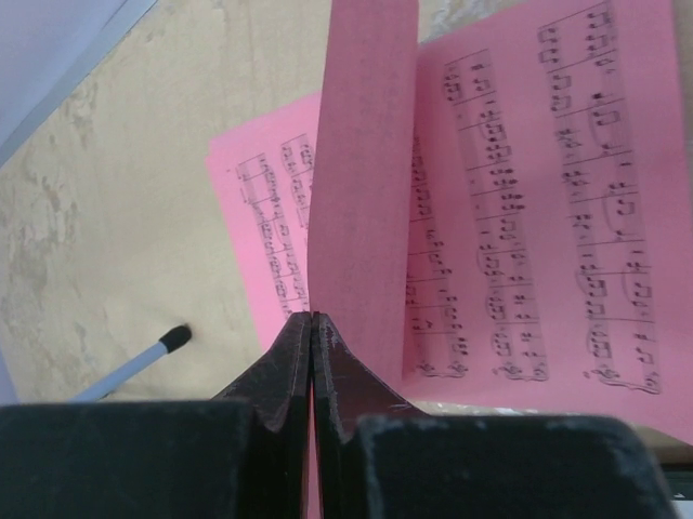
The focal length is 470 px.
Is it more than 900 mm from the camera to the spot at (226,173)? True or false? false
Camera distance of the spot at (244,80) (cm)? 33.8 cm
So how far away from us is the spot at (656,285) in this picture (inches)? 8.8 in
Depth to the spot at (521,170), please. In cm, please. 24.7 cm
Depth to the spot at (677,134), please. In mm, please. 209 mm
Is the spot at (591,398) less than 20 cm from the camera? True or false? false
